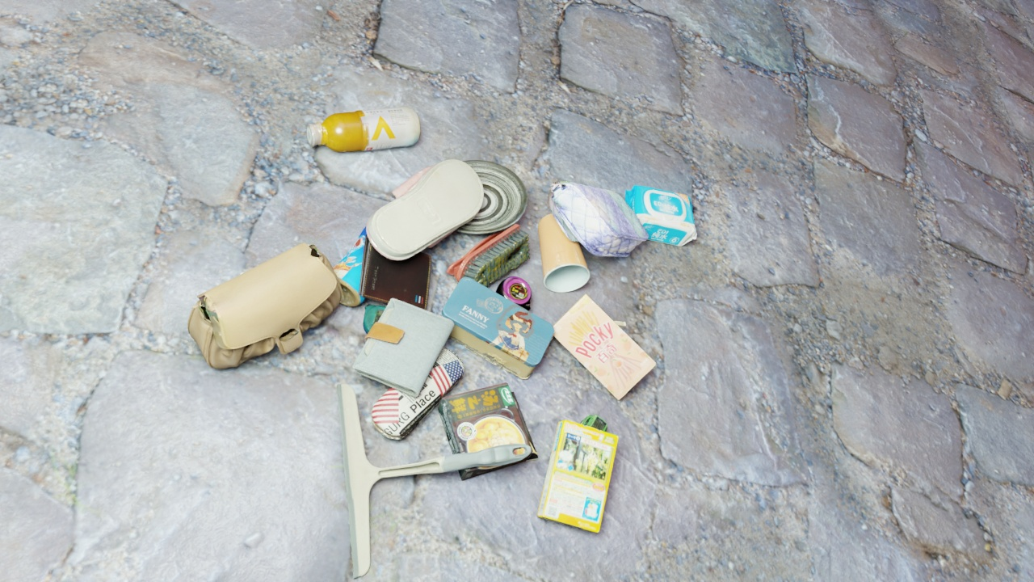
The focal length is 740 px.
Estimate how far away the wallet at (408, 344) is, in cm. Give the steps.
Edge pixels: (424, 309), (385, 385)
Actual span ≈ 12.2 cm
Apparent span = √((424 − 385)² + (385 − 309)²) = 85 px
Distance from the camera = focal length × actual span ÷ apparent span = 740 × 12.2 ÷ 85 = 106.2 cm
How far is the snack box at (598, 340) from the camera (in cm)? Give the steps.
Edge pixels: (567, 311), (637, 383)
Actual span ≈ 15.8 cm
Apparent span = √((637 − 567)² + (383 − 311)²) = 100 px
Distance from the camera = focal length × actual span ÷ apparent span = 740 × 15.8 ÷ 100 = 116.9 cm
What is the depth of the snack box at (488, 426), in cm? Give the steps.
Edge pixels: (466, 391), (490, 471)
Actual span ≈ 12.0 cm
Apparent span = √((490 − 466)² + (471 − 391)²) = 84 px
Distance from the camera = focal length × actual span ÷ apparent span = 740 × 12.0 ÷ 84 = 105.7 cm
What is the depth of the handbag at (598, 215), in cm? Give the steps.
Edge pixels: (565, 182), (626, 256)
Actual span ≈ 16.5 cm
Apparent span = √((626 − 565)² + (256 − 182)²) = 96 px
Distance from the camera = focal length × actual span ÷ apparent span = 740 × 16.5 ÷ 96 = 127.2 cm
